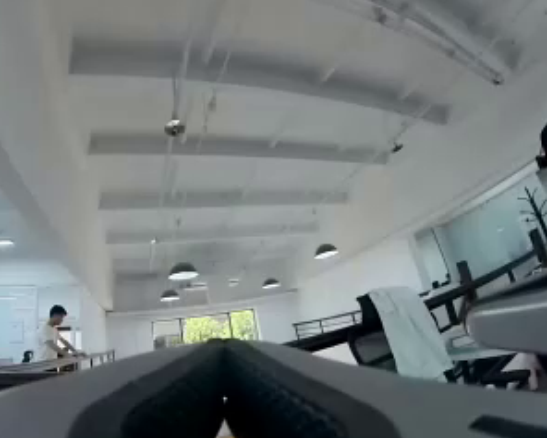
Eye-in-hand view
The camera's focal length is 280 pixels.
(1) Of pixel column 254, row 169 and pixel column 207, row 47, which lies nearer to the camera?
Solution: pixel column 207, row 47
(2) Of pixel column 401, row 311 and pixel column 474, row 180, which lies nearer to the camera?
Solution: pixel column 401, row 311
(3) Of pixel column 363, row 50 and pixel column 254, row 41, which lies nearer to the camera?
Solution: pixel column 254, row 41
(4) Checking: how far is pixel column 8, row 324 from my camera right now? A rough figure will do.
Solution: about 12 feet
